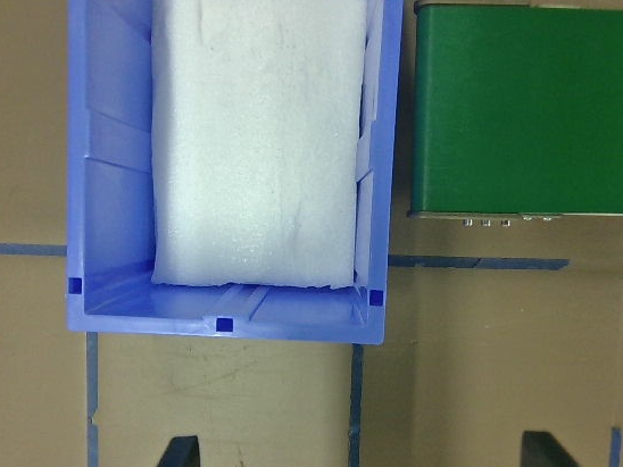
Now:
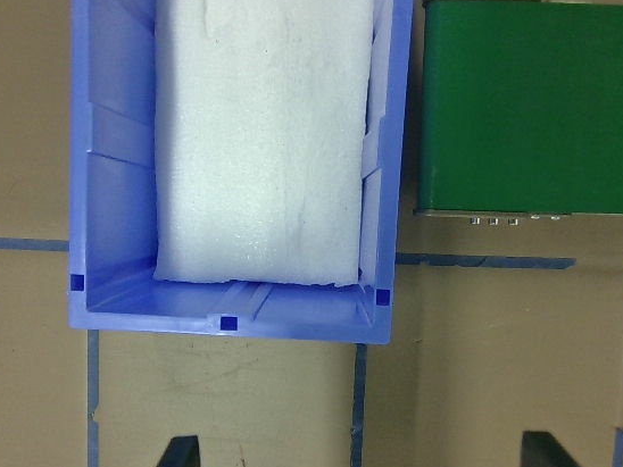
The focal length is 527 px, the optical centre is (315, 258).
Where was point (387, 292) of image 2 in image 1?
[380, 293]
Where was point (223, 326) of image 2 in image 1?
[219, 328]
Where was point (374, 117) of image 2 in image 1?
[367, 121]
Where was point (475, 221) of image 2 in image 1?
[468, 222]
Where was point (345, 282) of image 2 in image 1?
[340, 284]
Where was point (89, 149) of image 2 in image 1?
[86, 154]
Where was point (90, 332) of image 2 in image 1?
[89, 335]
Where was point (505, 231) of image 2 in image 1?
[498, 232]
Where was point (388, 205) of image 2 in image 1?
[380, 206]
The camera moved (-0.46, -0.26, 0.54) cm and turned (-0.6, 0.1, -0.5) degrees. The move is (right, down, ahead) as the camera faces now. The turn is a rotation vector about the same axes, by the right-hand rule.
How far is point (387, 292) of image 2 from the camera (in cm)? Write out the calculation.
Same point in image 1: (380, 293)
Lens distortion: small
Without the rotation = (380, 293) rotated by (0.6, -0.1, 0.5) degrees = (379, 288)
Shift in x = 379 - 387 = -8 px, too small to triangulate
Depth by eye ~ 32.5 cm
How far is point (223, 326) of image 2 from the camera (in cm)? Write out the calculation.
Same point in image 1: (219, 328)
Lens distortion: small
Without the rotation = (219, 328) rotated by (0.6, -0.1, 0.5) degrees = (218, 322)
Shift in x = 218 - 223 = -5 px, too small to triangulate
Depth by eye ~ 32.8 cm
